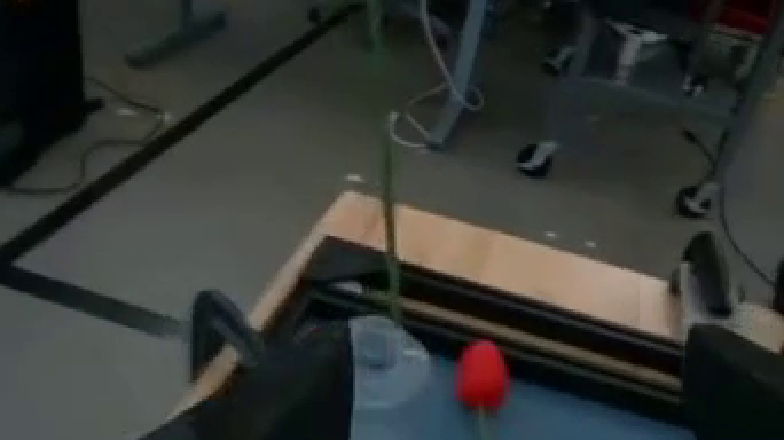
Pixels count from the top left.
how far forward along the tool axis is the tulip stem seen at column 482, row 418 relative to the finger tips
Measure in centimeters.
33.1 cm
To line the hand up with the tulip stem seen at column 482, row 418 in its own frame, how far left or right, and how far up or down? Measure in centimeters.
0.1 cm to the right / 23.1 cm down
